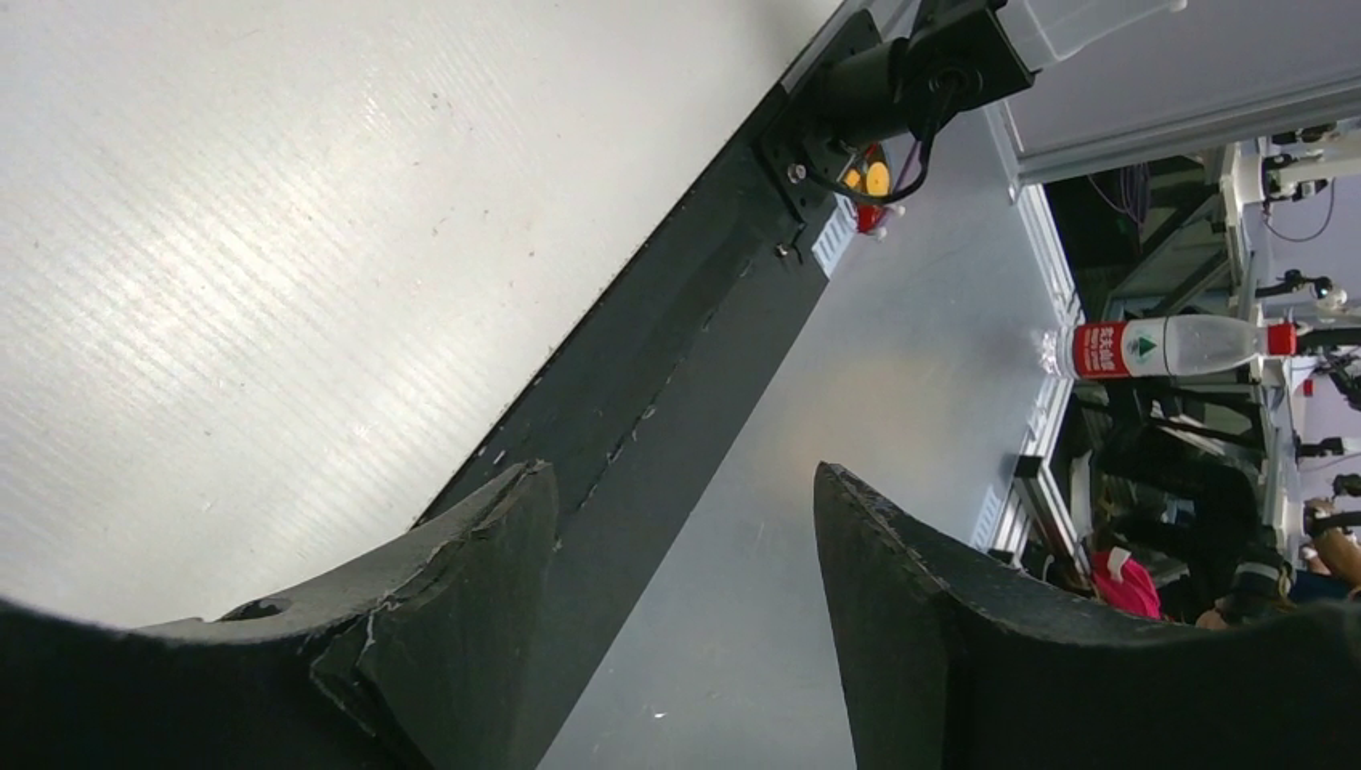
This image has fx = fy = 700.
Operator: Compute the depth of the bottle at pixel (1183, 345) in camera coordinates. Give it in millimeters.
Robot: roughly 727 millimeters
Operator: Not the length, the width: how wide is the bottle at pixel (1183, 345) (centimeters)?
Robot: roughly 6.0 centimeters
